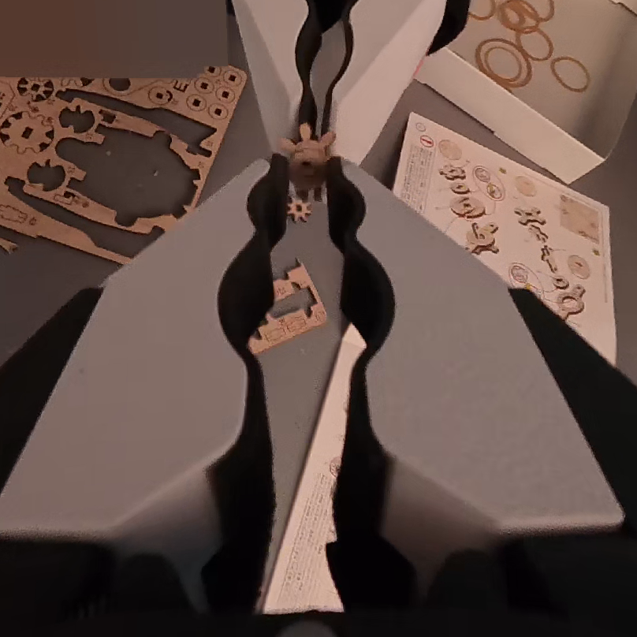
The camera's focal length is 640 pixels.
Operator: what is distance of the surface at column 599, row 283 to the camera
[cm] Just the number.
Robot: 36.3
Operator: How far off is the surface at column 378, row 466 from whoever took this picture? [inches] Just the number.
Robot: 2.9
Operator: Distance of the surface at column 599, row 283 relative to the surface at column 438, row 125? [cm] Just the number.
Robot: 12.9
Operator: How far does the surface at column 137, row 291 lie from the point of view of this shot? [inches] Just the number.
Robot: 3.8
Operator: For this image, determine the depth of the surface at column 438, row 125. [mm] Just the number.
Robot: 369
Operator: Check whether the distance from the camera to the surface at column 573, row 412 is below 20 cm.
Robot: Yes
